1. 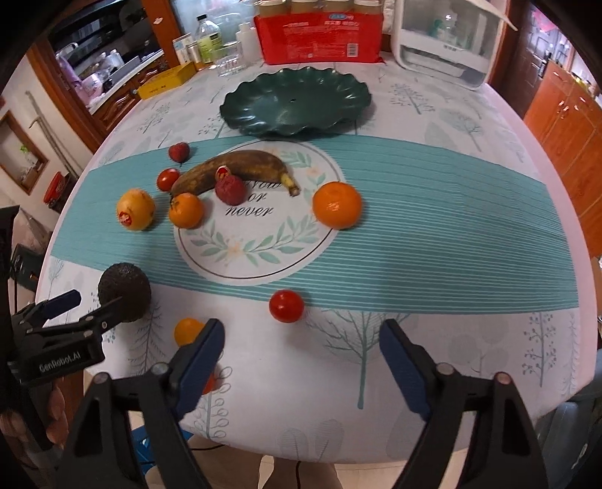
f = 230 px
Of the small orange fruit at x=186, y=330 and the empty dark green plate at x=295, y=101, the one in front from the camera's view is the small orange fruit.
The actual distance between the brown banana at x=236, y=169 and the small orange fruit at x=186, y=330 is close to 17.5 cm.
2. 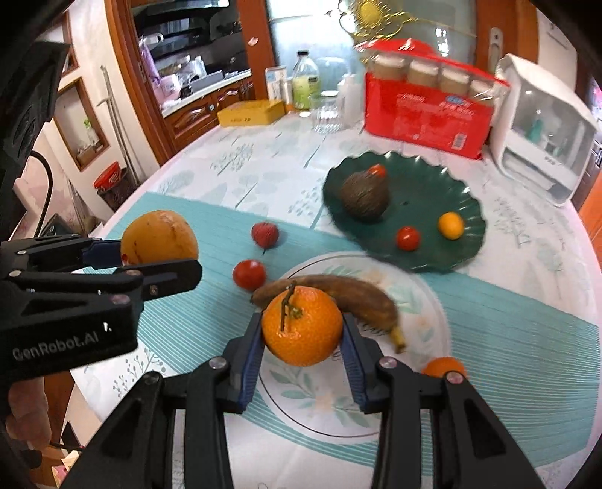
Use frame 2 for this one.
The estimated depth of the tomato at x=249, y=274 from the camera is 23.7 cm.
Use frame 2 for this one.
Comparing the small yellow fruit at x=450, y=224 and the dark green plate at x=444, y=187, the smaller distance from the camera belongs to the small yellow fruit.
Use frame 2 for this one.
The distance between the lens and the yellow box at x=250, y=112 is 52.9 cm.
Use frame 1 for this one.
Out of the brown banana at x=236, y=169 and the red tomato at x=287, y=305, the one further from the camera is the brown banana.
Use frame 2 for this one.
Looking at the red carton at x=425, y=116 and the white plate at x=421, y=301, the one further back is the red carton.
